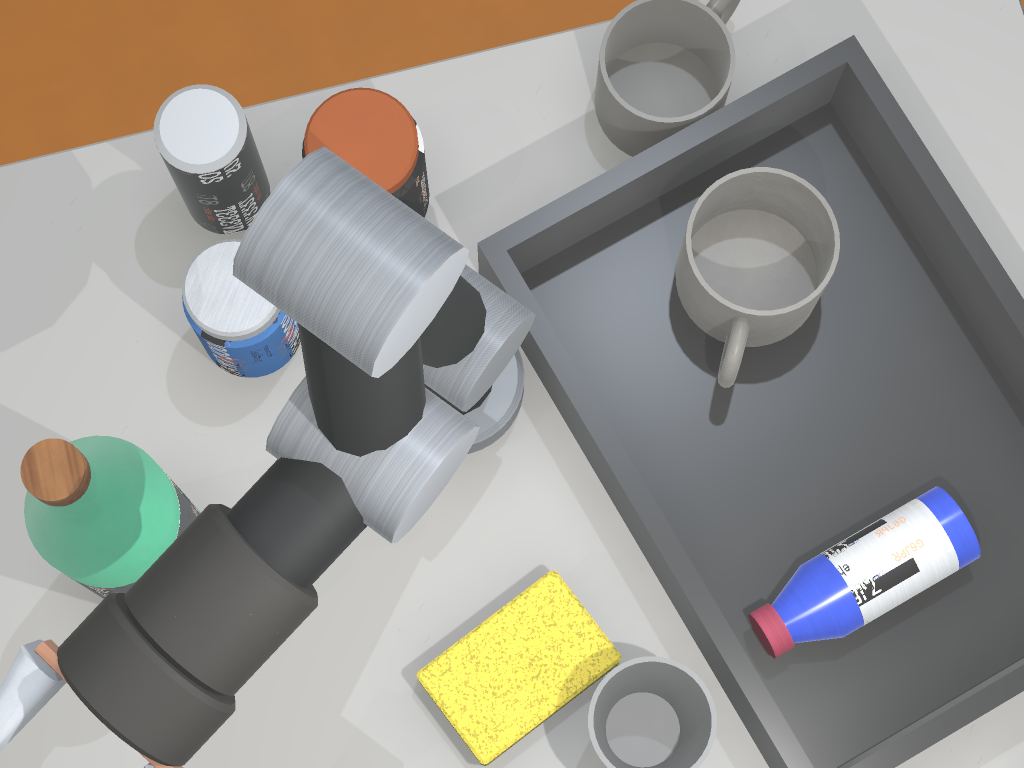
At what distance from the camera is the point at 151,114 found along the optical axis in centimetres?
216.3

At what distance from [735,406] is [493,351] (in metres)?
0.243

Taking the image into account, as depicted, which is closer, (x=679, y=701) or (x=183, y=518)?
(x=183, y=518)

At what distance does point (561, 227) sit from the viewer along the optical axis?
51.48 inches

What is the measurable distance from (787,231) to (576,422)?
189 millimetres

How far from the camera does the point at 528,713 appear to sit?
1279mm

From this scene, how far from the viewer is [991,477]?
133.3 centimetres

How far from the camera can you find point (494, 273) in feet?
4.227

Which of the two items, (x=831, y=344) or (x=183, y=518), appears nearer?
(x=183, y=518)

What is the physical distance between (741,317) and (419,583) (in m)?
0.251

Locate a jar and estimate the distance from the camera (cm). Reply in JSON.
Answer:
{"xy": [235, 316], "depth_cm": 124.6}

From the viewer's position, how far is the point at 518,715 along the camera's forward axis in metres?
1.279

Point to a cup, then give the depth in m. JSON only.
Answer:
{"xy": [652, 716], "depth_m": 1.301}

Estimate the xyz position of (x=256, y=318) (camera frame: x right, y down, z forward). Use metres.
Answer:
(-0.145, -0.037, 1.246)

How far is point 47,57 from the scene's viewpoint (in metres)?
2.175

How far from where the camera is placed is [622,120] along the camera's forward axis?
1.327m

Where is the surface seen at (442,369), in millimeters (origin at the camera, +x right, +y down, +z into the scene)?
(-37, -8, 1160)

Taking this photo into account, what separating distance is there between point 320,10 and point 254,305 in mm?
995
